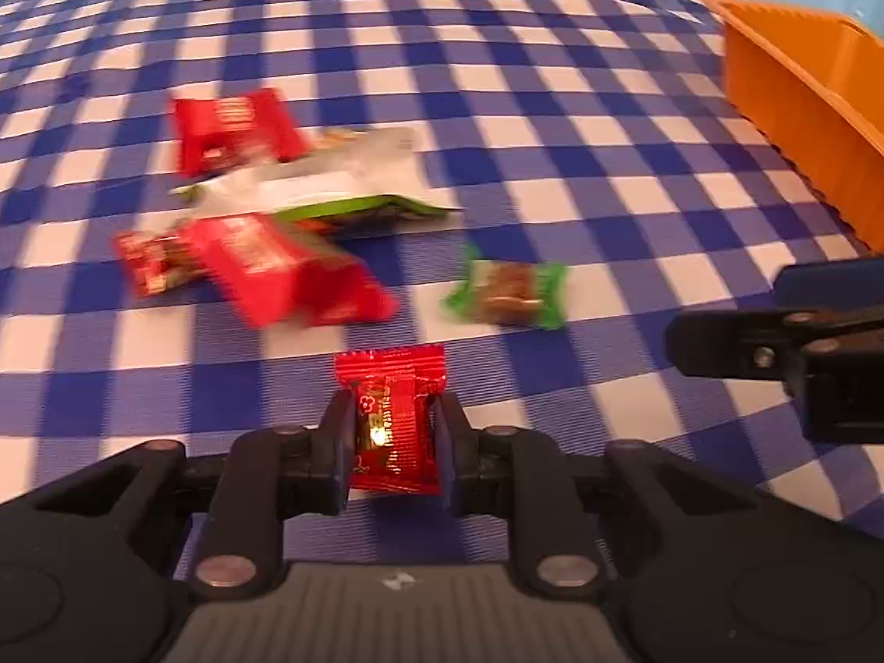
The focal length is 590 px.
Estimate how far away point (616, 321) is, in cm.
21.2
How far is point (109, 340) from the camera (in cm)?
19.4
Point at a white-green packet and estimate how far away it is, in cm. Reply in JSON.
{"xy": [319, 187], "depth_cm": 22.3}
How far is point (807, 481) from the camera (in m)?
0.163
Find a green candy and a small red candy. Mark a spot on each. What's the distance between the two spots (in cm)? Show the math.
Green candy: at (505, 291), depth ≈ 20.3 cm
Small red candy: at (394, 424), depth ≈ 14.4 cm
Difference in the image plane ≈ 5.0 cm
Depth difference = 20.3 - 14.4 = 5.9 cm
Total distance = sqrt(difference in the image plane^2 + depth difference^2) = sqrt(5.0^2 + 5.9^2) = 7.7 cm
